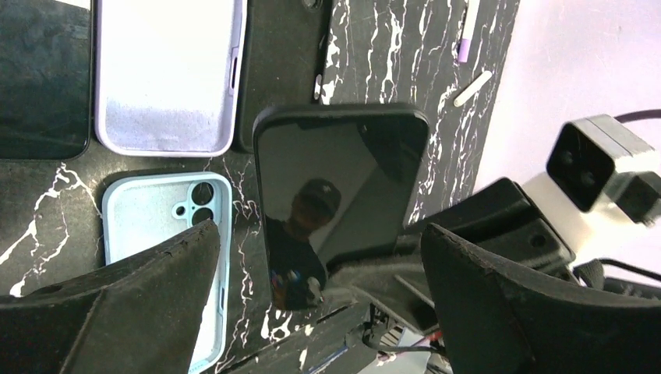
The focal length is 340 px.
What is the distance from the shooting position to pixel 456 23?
1.442 feet

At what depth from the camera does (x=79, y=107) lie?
6.22 inches

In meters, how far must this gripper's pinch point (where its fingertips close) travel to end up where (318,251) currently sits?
0.03

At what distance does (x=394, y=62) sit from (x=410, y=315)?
25.8cm

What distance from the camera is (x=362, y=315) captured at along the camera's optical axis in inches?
17.97

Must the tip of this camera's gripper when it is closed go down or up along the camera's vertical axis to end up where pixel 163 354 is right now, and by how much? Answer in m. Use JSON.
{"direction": "down", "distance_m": 0.031}

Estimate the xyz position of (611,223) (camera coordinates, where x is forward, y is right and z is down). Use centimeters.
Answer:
(17.8, 15.4, 1.8)

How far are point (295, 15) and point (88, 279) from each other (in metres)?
0.22

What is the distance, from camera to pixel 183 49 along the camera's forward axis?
18.7 cm

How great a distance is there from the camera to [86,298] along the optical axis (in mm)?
67

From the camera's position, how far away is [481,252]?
4.14 inches

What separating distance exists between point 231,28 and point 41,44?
0.316 feet

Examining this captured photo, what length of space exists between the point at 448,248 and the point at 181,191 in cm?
16.3

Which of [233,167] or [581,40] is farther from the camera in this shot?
[581,40]

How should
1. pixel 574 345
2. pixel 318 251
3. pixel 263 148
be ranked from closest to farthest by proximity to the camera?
pixel 574 345, pixel 263 148, pixel 318 251

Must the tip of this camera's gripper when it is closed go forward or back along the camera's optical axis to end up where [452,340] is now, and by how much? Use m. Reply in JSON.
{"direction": "back", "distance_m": 0.037}

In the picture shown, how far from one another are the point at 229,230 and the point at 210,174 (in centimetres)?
4.5

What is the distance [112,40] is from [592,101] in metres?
0.72

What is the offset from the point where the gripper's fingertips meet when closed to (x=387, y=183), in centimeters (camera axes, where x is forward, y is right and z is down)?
(0.0, 3.0, -2.1)

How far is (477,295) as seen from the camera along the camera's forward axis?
9.5 cm

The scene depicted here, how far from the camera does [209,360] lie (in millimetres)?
260

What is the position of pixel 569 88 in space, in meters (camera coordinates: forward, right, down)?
(0.604, 0.445, -0.185)

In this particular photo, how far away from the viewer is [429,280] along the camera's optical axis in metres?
0.14

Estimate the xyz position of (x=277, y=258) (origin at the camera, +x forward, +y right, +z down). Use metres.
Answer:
(0.177, -0.024, 0.036)

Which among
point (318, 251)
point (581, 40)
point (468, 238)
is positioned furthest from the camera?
point (581, 40)

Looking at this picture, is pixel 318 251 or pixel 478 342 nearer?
pixel 478 342

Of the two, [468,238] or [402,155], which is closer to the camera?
[402,155]
